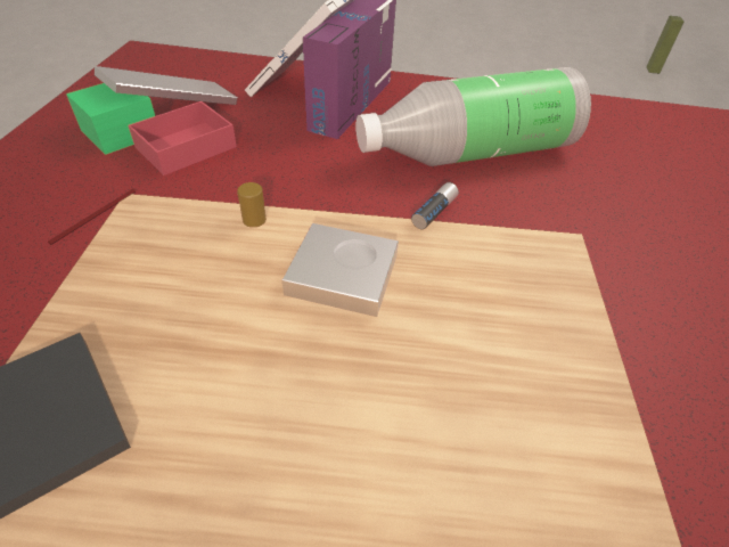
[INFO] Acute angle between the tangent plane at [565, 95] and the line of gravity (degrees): 49
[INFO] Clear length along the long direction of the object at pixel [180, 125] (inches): 2.7
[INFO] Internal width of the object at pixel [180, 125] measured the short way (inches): 2.0
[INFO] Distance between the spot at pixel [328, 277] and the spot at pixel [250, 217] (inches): 3.5
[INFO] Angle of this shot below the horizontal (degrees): 46
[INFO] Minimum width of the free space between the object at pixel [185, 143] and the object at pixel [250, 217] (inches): 3.5
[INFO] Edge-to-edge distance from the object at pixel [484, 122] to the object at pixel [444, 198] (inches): 0.9
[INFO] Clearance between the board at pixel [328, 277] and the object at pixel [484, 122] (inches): 3.4
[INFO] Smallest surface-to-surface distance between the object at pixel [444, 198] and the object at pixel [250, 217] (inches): 4.4
